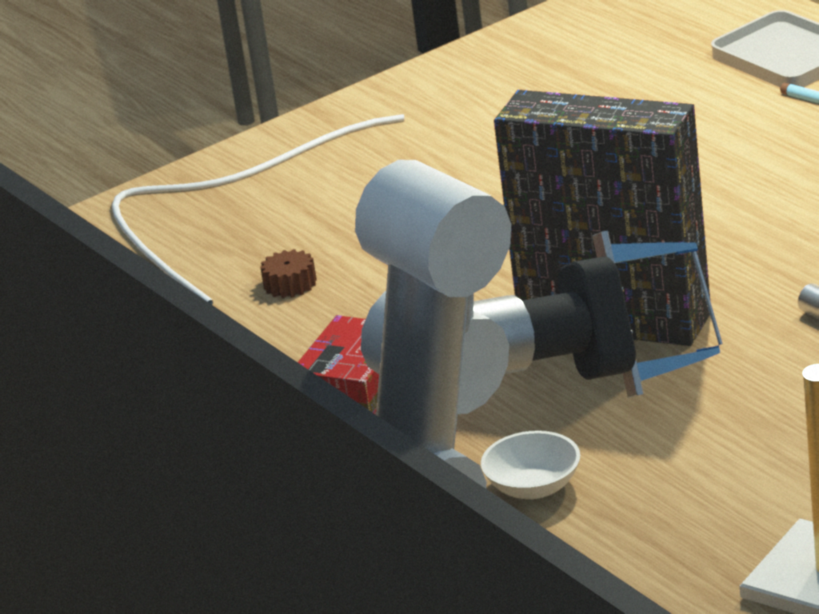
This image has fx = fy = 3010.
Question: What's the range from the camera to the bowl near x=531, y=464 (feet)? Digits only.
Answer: 8.3

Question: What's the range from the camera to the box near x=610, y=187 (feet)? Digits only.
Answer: 8.6

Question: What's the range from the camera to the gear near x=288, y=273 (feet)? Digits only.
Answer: 9.2

